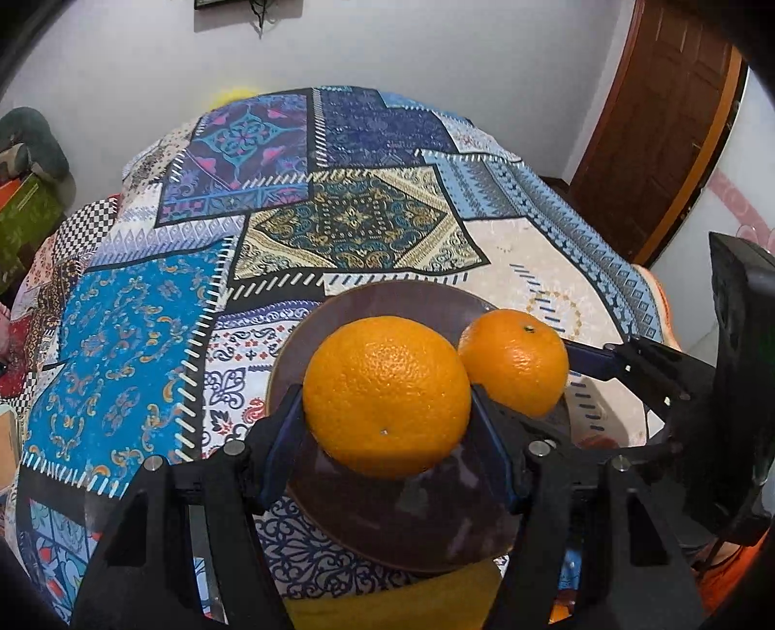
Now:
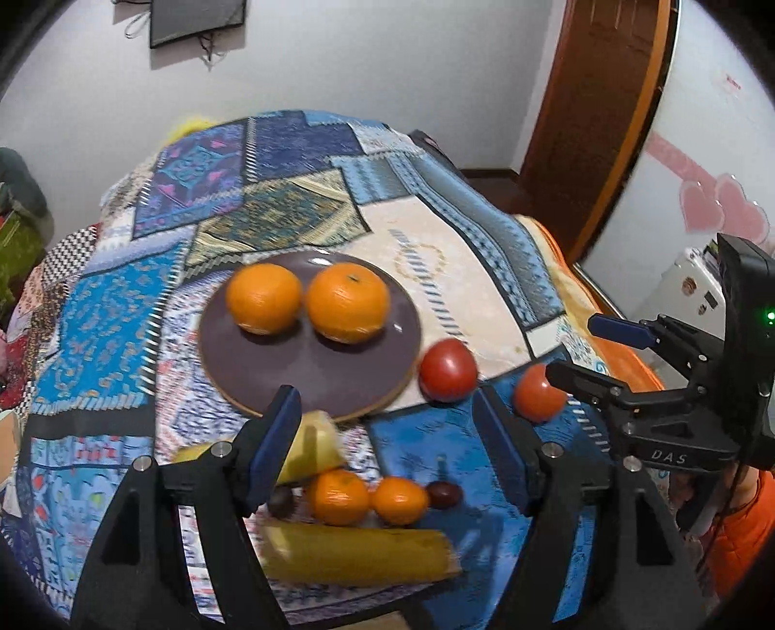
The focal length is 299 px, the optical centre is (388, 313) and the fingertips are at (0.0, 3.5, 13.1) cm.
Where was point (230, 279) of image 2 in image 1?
[315, 322]
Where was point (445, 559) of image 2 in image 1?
out of view
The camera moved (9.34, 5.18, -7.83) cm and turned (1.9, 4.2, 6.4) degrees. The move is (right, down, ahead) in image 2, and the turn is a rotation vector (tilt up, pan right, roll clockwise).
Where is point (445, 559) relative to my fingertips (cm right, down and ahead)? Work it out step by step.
In image 1: out of view, so can't triangulate
Depth by eye: about 12.3 cm
Right of the camera: about 3.2 cm
Down from the camera: about 13.9 cm
From the fingertips = (right, down, depth) - fingertips = (3.2, 13.9, 12.3) - (0.0, 3.5, 13.1) = (3.2, 10.4, -0.8) cm
Between the fingers? no
